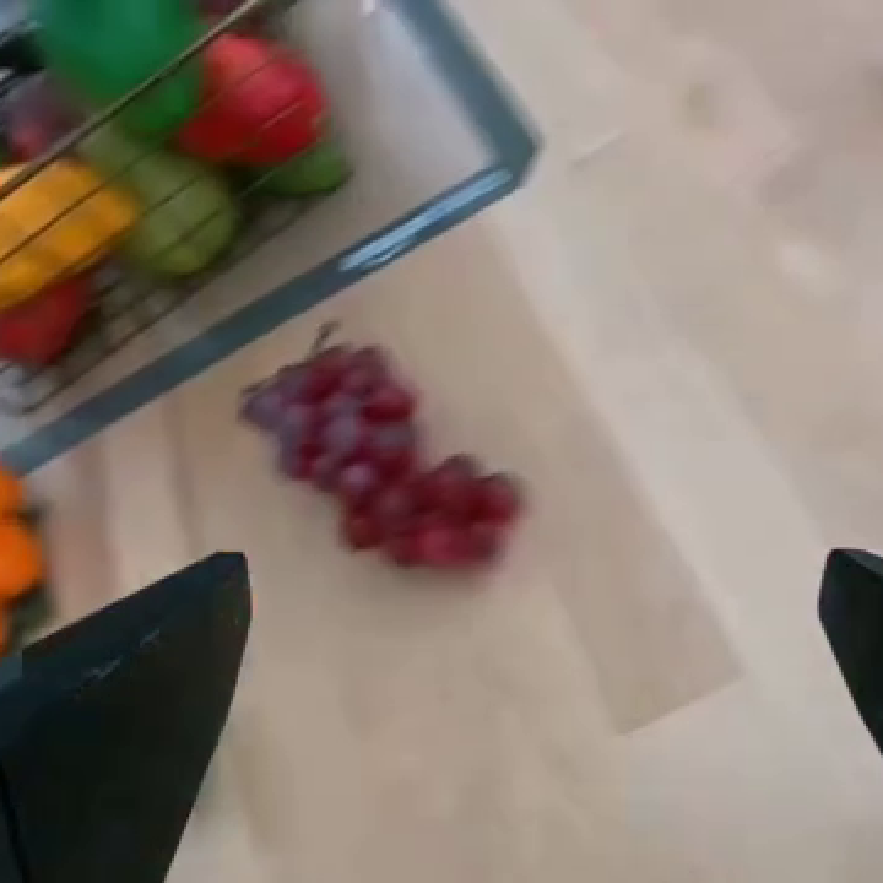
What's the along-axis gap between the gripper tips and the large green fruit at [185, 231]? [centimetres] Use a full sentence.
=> Looking down the gripper's axis, the fingertips are behind the large green fruit at [185, 231] by 32.5 centimetres.
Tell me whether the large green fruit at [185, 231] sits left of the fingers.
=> Yes
